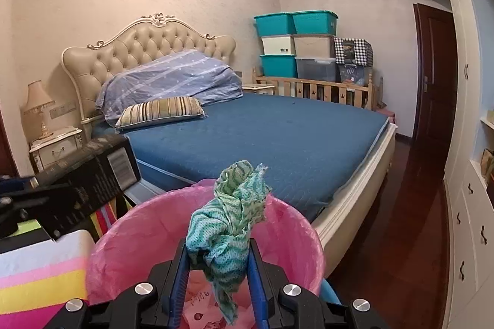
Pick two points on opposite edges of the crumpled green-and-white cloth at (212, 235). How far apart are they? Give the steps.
True size ~ 2.9 cm
Endpoints: (188, 229), (249, 245)
Size in pixels = sqrt((249 - 188)**2 + (245 - 229)**2) = 63 px
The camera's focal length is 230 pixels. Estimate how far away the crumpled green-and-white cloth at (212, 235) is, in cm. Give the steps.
Depth = focal length * true size / size in pixels = 230 * 2.9 / 63 = 10.6 cm
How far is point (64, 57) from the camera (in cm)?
138.3
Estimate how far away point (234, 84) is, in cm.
202.1
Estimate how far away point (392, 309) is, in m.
0.691
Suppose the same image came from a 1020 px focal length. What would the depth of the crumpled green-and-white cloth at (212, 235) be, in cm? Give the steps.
Depth = focal length * true size / size in pixels = 1020 * 2.9 / 63 = 47.0 cm
